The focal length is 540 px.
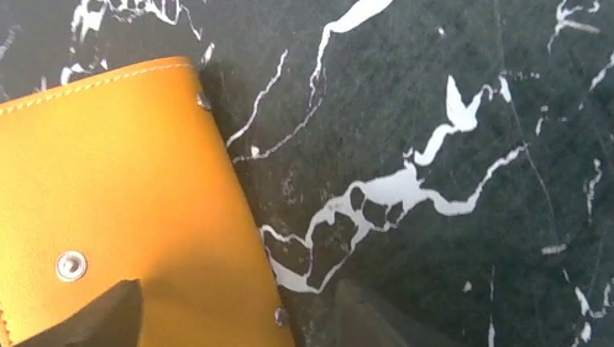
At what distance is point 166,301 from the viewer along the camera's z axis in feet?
0.490

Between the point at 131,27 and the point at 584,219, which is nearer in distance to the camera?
the point at 584,219

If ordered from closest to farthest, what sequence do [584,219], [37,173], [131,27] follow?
[584,219] → [37,173] → [131,27]

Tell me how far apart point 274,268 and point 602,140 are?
95mm

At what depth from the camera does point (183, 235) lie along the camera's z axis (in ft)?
0.509

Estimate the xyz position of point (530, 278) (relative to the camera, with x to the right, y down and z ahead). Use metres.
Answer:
(0.052, 0.025, 0.129)

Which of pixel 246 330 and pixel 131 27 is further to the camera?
pixel 131 27

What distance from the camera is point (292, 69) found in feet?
0.527

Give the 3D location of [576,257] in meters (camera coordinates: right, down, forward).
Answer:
(0.059, 0.019, 0.124)

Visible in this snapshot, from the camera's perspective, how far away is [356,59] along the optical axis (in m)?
0.149

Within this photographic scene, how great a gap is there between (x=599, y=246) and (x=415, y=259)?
4.2 centimetres

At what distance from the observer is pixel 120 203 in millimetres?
151

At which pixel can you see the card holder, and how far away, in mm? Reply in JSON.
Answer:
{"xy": [104, 217], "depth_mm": 148}

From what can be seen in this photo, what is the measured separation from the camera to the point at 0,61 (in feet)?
0.836

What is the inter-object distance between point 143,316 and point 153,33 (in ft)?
0.333

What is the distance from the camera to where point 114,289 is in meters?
0.127

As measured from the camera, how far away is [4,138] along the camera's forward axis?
0.144 m
